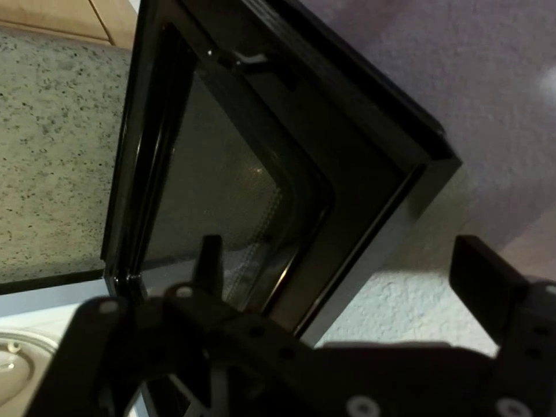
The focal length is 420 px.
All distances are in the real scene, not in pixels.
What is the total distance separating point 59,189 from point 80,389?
400mm

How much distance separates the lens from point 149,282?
463mm

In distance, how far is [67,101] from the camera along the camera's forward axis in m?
0.368

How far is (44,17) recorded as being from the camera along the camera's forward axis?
43.6 cm

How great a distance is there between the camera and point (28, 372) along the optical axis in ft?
1.762

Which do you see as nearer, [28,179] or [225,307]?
[225,307]

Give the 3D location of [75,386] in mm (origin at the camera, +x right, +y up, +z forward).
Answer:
(-39, -34, 80)

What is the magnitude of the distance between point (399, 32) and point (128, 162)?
264 millimetres

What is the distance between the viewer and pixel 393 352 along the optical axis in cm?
9.6

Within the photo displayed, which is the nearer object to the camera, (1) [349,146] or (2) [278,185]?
(1) [349,146]

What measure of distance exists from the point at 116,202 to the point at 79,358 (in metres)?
0.381

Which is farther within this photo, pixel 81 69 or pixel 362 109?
pixel 81 69

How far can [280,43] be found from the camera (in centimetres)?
20.1

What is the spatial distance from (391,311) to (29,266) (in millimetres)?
423

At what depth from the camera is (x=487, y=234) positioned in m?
0.212

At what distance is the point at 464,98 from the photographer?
0.220 metres

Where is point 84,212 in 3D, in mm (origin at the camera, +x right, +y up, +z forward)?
(-217, -5, 468)

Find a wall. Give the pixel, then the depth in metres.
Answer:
(541, 174), 0.194 metres
